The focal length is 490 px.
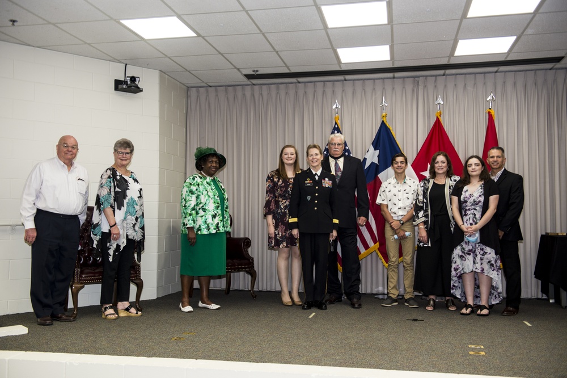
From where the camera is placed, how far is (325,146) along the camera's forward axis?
6.32 meters

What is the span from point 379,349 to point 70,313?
3145mm

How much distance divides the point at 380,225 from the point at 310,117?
1700 millimetres

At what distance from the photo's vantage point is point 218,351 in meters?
3.13

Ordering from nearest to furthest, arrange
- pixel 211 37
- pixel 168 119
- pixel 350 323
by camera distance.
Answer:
pixel 350 323 → pixel 211 37 → pixel 168 119

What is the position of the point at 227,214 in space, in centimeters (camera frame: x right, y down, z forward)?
(-55, 26, 490)

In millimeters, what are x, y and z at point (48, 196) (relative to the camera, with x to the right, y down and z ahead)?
(-1958, 64, 4113)

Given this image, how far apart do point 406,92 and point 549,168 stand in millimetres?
1906

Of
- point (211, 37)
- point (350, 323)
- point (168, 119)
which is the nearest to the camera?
point (350, 323)

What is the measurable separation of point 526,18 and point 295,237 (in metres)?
2.89

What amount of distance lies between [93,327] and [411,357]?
8.21 feet

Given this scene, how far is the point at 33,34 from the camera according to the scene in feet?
15.8

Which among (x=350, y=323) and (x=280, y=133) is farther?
(x=280, y=133)

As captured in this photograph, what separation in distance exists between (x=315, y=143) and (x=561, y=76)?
3043 mm

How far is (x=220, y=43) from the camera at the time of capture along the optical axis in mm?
5109

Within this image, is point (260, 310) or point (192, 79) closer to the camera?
point (260, 310)

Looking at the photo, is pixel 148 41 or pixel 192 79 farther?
pixel 192 79

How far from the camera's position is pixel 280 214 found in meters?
5.01

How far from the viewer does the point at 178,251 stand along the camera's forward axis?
6375 millimetres

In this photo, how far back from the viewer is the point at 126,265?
14.7ft

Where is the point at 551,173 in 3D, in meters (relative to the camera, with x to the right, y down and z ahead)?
(3.17, -0.18, 5.83)

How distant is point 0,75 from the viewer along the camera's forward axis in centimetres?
498

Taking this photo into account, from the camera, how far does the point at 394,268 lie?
518cm
